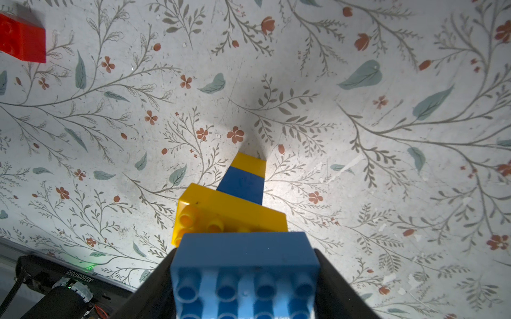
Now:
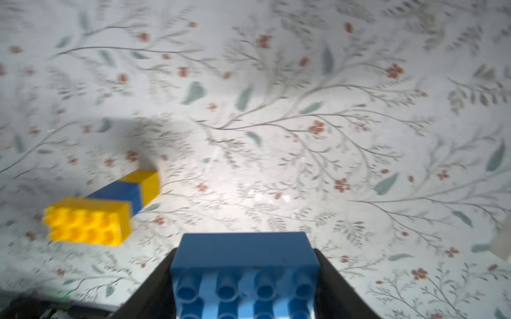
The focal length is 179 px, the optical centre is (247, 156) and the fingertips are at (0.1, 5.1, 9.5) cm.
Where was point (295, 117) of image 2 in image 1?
[487, 146]
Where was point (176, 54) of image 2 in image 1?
[364, 13]
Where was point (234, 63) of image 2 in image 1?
[445, 50]
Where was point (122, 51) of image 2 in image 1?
out of view
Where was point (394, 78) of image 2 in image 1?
out of view
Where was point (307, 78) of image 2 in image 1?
out of view
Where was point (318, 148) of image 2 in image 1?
[495, 194]
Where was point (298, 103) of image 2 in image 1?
[502, 129]
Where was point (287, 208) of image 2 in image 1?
[412, 248]
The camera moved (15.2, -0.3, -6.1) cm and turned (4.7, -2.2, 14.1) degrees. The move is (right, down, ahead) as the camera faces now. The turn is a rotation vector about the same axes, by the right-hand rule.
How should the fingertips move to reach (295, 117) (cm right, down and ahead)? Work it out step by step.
Same point in image 1: (487, 146)
Lens distortion: small
With the camera's turn undone = (487, 146) rotated by (-4.7, 2.2, -14.1) degrees = (495, 99)
Disparity in x = 495 - 295 = 200 px
Pixels from centre = 495 - 247 = 248 px
Depth = (focal length · move right - pixels from centre · move ahead) / disparity = (179 · 15.2 - 248 · (-6.1)) / 200 = (2720.8 - (-1512.8)) / 200 = 4233.6 / 200 = 21.2 cm
Right of the camera ≈ 5.6 cm
Down from the camera ≈ -4.3 cm
From the fingertips = (right, down, depth) - fingertips = (5.6, -4.3, 21.2) - (0.1, 5.1, 9.5) = (5.5, -9.4, 11.7) cm
Is that point where the fingertips would close? no
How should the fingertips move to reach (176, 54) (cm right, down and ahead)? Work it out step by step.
Same point in image 1: (364, 13)
Lens distortion: small
With the camera's turn undone = (364, 13) rotated by (-4.7, 2.2, -14.1) degrees = (331, 10)
Disparity in x = 331 - 176 = 155 px
Pixels from centre = 331 - 247 = 84 px
Depth = (focal length · move right - pixels from centre · move ahead) / disparity = (179 · 15.2 - 84 · (-6.1)) / 155 = (2720.8 - (-512.4)) / 155 = 3233.2 / 155 = 20.9 cm
Right of the camera ≈ -8.3 cm
Down from the camera ≈ -11.1 cm
From the fingertips = (right, down, depth) - fingertips = (-8.3, -11.1, 20.9) - (0.1, 5.1, 9.5) = (-8.4, -16.2, 11.4) cm
Is that point where the fingertips would close? no
